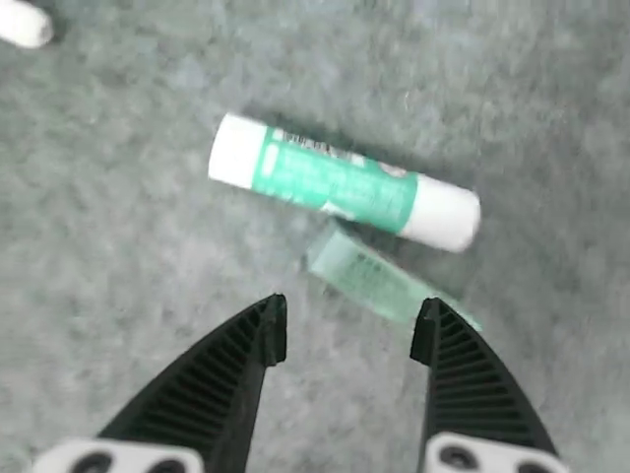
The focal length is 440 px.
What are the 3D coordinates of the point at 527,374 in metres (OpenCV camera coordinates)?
(0.079, 0.053, 0.173)

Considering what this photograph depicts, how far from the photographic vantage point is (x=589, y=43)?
0.472 feet

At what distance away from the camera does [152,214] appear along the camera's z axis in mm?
146

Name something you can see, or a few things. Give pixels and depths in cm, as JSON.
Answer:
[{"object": "white-and-green glue stick", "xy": [345, 181], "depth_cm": 12.3}]

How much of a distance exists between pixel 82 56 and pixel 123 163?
33 mm

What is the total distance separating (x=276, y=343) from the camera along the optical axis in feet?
0.392

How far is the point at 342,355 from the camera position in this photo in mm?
165

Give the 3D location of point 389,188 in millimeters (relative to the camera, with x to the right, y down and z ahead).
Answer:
(19, -14, 125)

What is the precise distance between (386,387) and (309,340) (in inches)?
1.41

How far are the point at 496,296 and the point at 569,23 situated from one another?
9.4 centimetres

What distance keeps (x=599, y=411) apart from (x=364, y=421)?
0.096m

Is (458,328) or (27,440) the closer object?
(458,328)

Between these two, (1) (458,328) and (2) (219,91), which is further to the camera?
(2) (219,91)

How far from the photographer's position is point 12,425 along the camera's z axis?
16.2cm

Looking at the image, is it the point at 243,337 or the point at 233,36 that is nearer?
the point at 243,337

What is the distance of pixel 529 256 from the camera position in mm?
160

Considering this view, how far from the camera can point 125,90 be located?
13.7 centimetres

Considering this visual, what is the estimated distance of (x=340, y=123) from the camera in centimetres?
14.4
